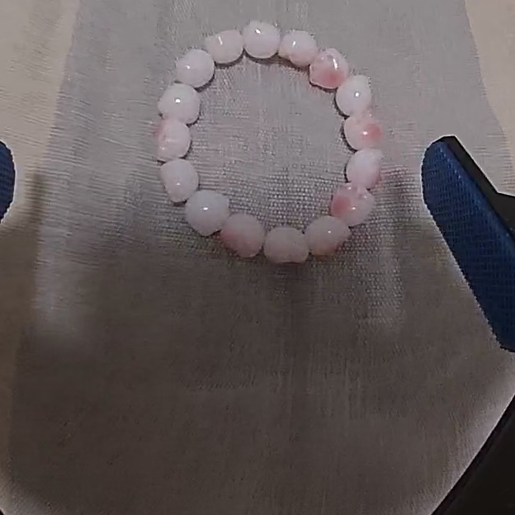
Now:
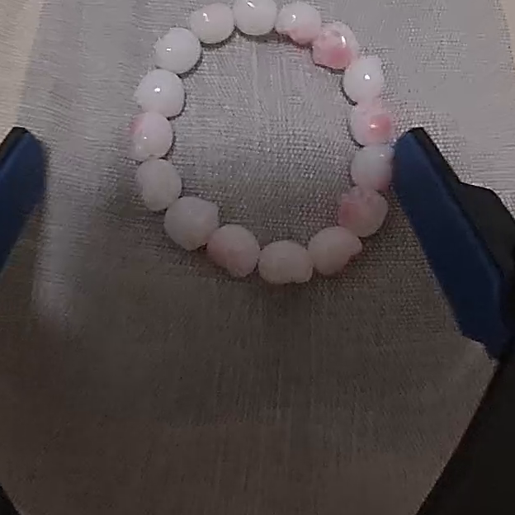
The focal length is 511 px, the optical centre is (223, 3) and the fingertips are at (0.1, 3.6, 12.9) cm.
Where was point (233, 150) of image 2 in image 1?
[242, 152]
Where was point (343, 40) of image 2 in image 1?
[335, 64]
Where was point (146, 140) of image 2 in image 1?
[169, 143]
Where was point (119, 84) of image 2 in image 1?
[143, 96]
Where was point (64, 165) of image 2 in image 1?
[94, 164]
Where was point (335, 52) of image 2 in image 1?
[328, 74]
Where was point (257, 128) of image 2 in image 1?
[261, 134]
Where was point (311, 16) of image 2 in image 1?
[308, 42]
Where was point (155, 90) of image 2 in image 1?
[176, 101]
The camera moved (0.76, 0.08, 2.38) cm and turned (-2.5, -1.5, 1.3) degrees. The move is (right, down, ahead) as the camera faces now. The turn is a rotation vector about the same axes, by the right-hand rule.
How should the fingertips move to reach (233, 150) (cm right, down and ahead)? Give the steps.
Same point in image 1: (242, 152)
Lens distortion: small
With the camera's turn undone = (242, 152) rotated by (2.5, 1.5, -1.3) degrees = (258, 128)
Parallax in x = 258 - 233 = 25 px
Pixels from centre = 258 - 223 = 35 px
Depth = (focal length * move right - pixels from centre * move ahead) / parallax = (511 * 0.76 - 35 * 2.38) / 25 = (388.36 - 83.3) / 25 = 305.06 / 25 = 12.2 cm
Right of the camera = (x - centre x) * depth / focal length = (233 - 223) * 12.2 / 511 = 0.2 cm
Down from the camera = (y - centre y) * depth / focal length = (150 - 3) * 12.2 / 511 = 3.5 cm
Offset = (right, down, depth) - fingertips = (0.2, 3.5, 12.2) - (0.1, 3.6, 12.9) = (0.1, -0.1, -0.7) cm
Would closing now pinch that exact spot? yes
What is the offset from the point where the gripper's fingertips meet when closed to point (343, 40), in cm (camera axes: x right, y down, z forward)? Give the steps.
Same point in image 1: (335, 64)
Lens distortion: small
With the camera's turn undone = (335, 64) rotated by (2.5, 1.5, -1.3) degrees = (350, 39)
Parallax in x = 350 - 343 = 7 px, too small to triangulate
Estimated depth ~ 13.1 cm
Right of the camera = (x - centre x) * depth / focal length = (343 - 223) * 13.1 / 511 = 3.1 cm
Down from the camera = (y - centre y) * depth / focal length = (40 - 3) * 13.1 / 511 = 0.9 cm
Offset = (right, down, depth) - fingertips = (3.1, 0.9, 13.1) - (0.1, 3.6, 12.9) = (3.0, -2.7, 0.2) cm
Would closing now pinch that exact spot? no
